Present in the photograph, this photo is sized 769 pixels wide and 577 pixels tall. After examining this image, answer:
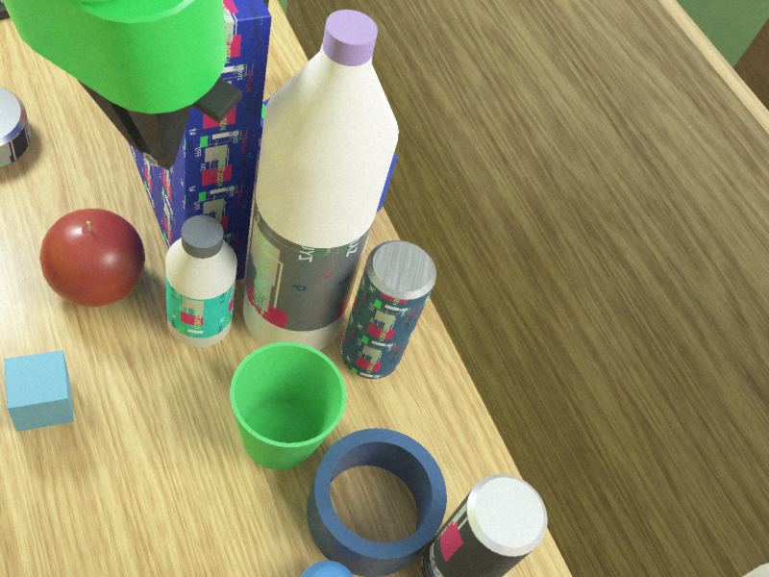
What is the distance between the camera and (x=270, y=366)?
64.2 centimetres

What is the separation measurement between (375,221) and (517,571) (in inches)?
13.55

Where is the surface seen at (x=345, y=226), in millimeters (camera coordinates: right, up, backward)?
(-26, 42, -571)

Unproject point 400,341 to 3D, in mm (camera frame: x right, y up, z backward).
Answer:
(13, -42, -663)

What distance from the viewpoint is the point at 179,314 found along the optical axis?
662mm

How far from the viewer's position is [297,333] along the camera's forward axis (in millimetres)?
680

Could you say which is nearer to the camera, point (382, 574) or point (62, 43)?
point (62, 43)

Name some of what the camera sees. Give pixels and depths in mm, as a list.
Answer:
- cup [285, 403]: 680 mm

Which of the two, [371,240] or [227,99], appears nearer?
[227,99]

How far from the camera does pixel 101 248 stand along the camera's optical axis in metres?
0.65

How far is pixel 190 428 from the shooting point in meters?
0.66

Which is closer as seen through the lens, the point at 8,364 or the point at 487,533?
the point at 487,533

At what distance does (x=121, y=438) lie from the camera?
0.64 meters

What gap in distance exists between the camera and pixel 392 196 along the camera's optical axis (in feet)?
4.97

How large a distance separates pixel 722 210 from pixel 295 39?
1.587ft

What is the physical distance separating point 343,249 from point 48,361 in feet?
0.77

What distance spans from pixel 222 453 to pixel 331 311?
5.47 inches

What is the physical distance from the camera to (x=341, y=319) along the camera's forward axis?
2.321 feet
